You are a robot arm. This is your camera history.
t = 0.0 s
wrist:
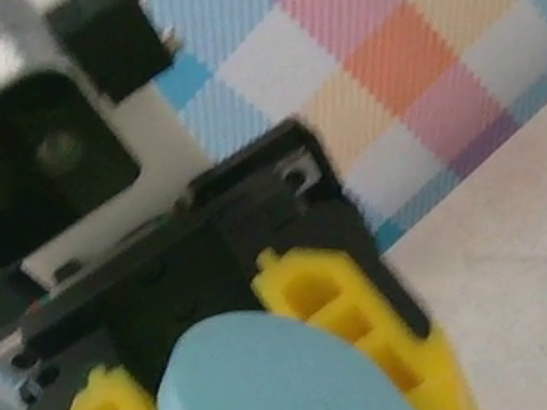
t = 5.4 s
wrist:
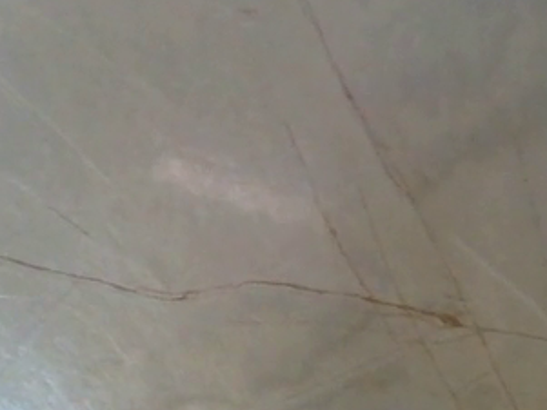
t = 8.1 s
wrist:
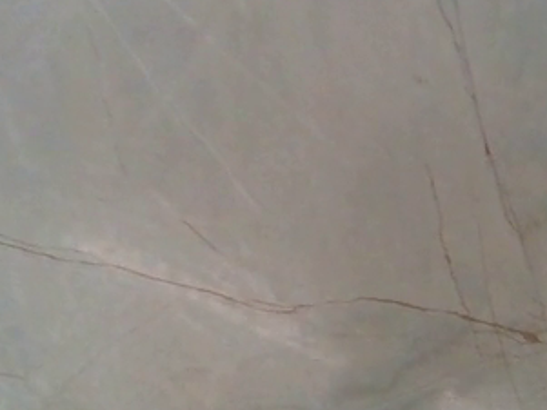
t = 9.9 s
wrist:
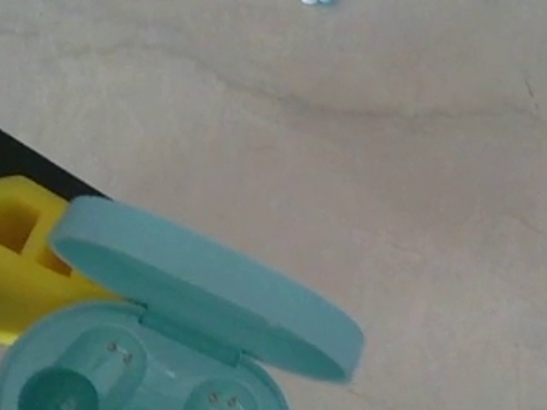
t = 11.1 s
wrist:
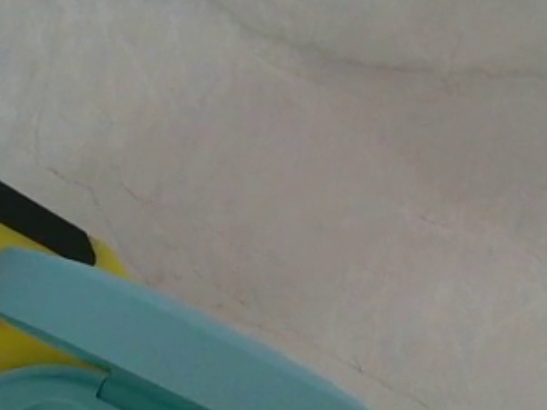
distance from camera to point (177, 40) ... 38.8cm
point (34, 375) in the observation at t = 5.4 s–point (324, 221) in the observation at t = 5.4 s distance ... 6.6cm
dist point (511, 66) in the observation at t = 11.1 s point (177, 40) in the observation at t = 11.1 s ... 17.4cm
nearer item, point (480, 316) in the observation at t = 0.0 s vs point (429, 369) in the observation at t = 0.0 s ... Point (429, 369) in the observation at t = 0.0 s
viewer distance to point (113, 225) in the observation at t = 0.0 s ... 17.9cm
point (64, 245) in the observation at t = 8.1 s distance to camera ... 12.2cm
